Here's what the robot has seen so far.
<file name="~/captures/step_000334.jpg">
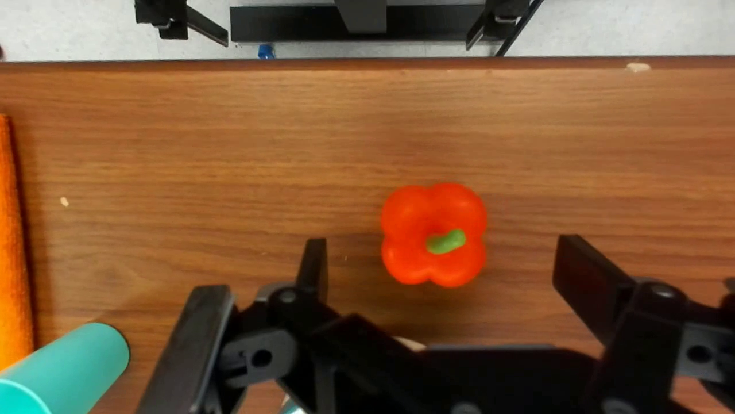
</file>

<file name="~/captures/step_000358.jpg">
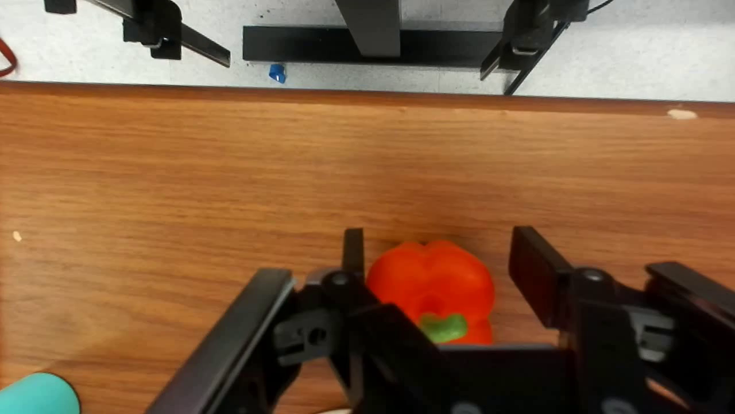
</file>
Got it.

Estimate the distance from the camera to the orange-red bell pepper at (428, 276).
0.147 m.
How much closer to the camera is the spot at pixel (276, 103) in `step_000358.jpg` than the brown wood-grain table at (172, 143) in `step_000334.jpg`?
0.038 m.
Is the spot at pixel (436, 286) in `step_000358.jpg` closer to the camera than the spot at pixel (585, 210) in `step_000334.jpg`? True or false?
True.
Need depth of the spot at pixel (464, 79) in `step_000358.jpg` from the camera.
0.934 m.
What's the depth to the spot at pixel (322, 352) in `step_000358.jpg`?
0.119 m.
